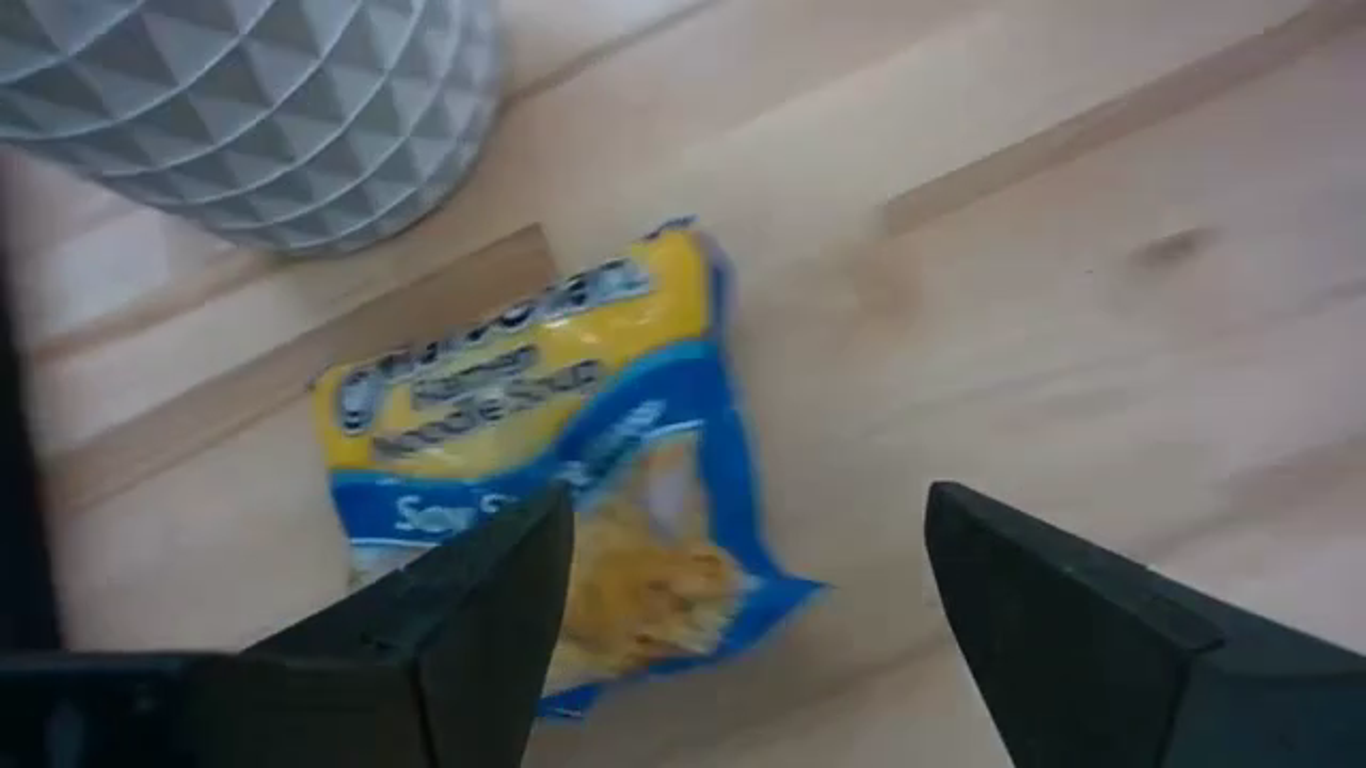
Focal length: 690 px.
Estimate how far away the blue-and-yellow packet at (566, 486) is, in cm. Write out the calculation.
Physical span ≈ 9.7 cm
Endpoints: (500, 314), (639, 674)
Span in pixels = √((639 − 500)² + (674 − 314)²) = 386 px
Depth = focal length × physical span ÷ span in pixels = 690 × 9.7 ÷ 386 = 17.3 cm
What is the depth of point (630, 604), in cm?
16.3
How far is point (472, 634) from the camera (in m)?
0.069
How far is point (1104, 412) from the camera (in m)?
0.187
